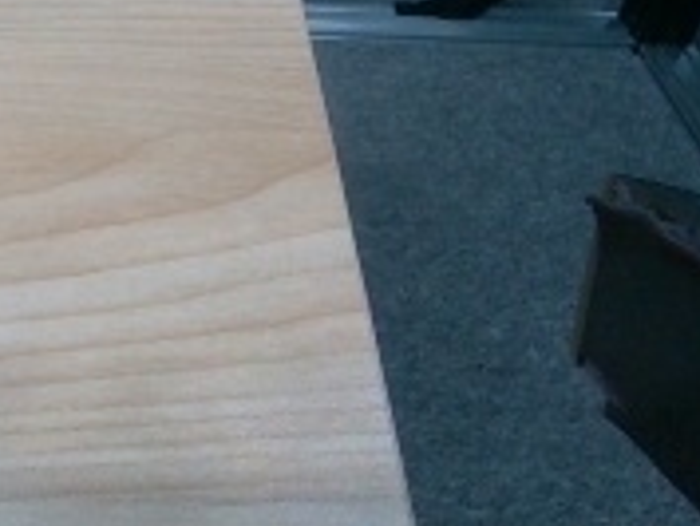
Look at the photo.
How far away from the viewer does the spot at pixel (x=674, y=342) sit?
0.09 meters or so.
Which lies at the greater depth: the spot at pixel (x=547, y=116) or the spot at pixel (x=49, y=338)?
The spot at pixel (x=547, y=116) is further away.
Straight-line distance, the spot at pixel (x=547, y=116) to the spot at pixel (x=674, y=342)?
Roughly 1.18 meters.
